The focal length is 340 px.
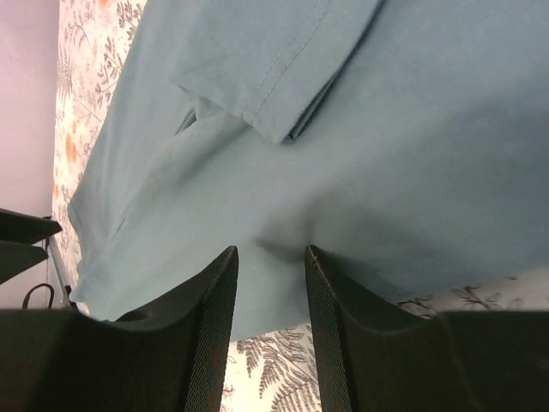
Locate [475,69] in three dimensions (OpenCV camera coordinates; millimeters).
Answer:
(60, -42, 100)

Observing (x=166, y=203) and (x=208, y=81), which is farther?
(x=166, y=203)

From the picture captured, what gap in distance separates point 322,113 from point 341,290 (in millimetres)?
80

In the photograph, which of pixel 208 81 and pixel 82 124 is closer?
pixel 208 81

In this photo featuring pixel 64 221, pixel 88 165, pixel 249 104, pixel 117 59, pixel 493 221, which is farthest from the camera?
pixel 64 221

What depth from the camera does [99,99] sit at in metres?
0.383

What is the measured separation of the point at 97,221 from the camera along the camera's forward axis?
409 millimetres

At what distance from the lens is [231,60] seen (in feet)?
0.538

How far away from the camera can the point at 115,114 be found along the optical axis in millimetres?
323

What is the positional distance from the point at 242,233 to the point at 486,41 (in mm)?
135

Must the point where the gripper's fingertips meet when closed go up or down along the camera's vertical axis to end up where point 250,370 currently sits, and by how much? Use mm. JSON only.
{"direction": "down", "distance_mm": 73}

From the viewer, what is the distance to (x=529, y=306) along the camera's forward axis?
0.093m

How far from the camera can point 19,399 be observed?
0.029 meters

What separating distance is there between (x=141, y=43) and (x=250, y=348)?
24.2cm

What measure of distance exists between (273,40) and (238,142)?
5.3 cm

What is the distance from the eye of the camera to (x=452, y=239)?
10.7 centimetres

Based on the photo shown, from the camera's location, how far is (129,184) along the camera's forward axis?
0.313 m

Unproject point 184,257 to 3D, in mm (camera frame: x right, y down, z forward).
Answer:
(-64, 34, 239)

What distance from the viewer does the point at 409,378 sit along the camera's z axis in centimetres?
4.3

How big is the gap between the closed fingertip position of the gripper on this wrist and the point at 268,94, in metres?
0.071

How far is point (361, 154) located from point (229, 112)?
7.2 centimetres

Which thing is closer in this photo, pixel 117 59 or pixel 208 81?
pixel 208 81

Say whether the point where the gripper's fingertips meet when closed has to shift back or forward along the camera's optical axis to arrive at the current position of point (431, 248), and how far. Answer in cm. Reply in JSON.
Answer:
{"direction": "back", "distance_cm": 3.7}

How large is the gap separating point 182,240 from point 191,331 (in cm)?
17.7

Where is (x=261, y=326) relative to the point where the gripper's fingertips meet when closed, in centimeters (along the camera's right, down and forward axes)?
(-0.6, 4.4, 3.2)

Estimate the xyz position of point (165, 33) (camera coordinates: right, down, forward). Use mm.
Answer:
(-78, -126, 239)

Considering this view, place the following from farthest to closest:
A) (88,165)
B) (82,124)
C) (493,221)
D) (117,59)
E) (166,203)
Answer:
1. (82,124)
2. (88,165)
3. (117,59)
4. (166,203)
5. (493,221)
